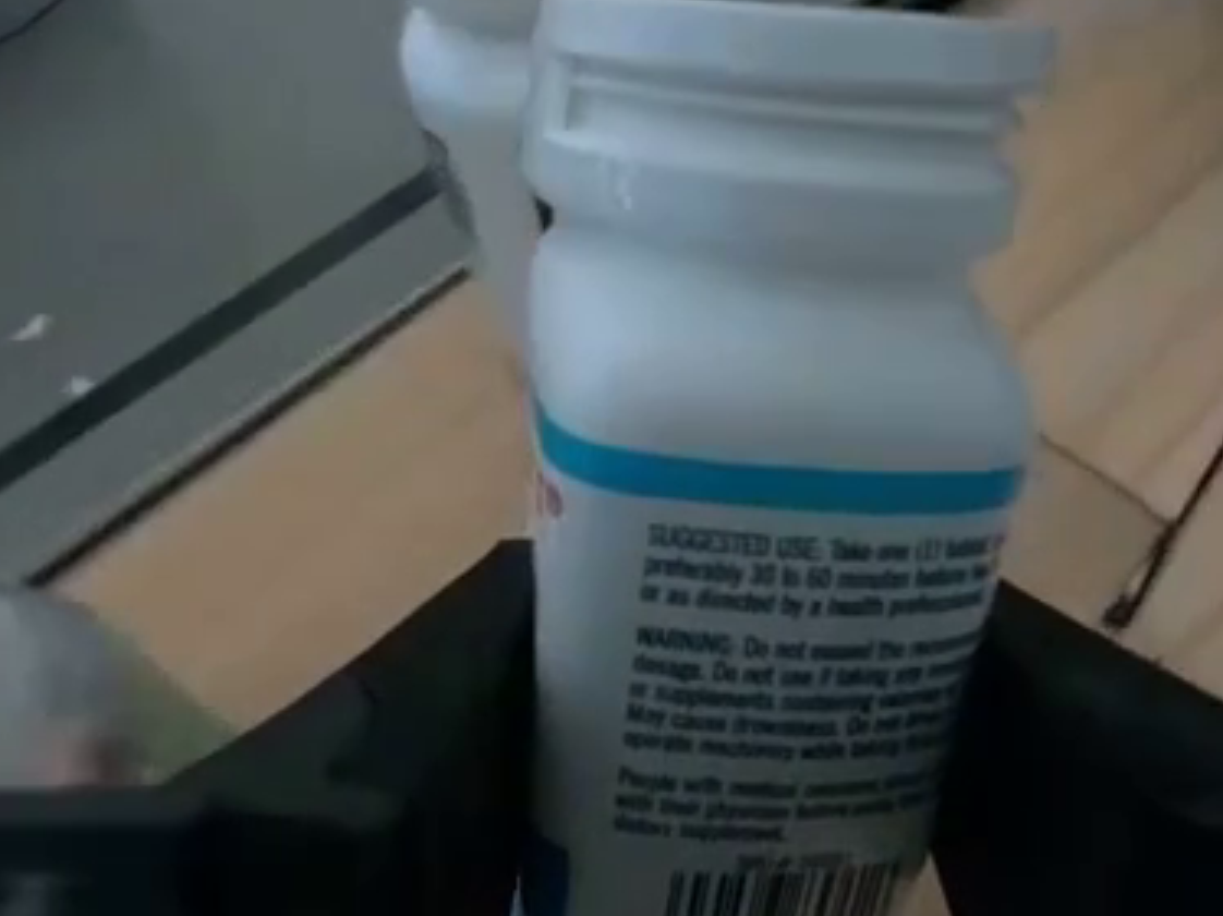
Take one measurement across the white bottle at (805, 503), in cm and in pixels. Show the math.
Real size ~ 3.3 cm
Edge pixels: (540, 490), (1004, 513)
Apparent size = sqrt((1004 - 540)**2 + (513 - 490)**2) = 465 px
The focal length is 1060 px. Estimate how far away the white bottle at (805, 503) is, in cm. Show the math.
Depth = focal length * real size / apparent size = 1060 * 3.3 / 465 = 7.5 cm
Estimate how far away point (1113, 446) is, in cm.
31.7
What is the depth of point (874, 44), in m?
0.067
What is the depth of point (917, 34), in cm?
6.8
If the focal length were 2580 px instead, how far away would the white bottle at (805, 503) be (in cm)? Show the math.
Depth = focal length * real size / apparent size = 2580 * 3.3 / 465 = 18.3 cm
